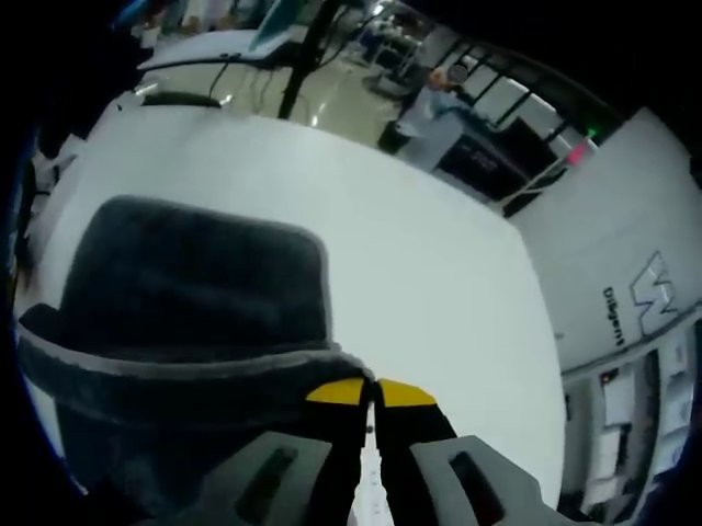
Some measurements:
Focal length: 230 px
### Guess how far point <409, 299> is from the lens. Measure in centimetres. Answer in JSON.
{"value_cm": 29.5}

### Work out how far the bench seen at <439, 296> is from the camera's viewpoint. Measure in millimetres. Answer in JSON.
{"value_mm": 324}

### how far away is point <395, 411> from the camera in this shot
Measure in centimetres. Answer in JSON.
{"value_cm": 7.8}

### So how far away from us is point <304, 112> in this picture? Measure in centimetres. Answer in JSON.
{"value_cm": 171.1}

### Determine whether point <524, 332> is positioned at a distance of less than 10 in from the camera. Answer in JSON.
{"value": false}

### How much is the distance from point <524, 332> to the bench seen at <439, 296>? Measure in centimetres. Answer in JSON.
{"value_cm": 27.0}

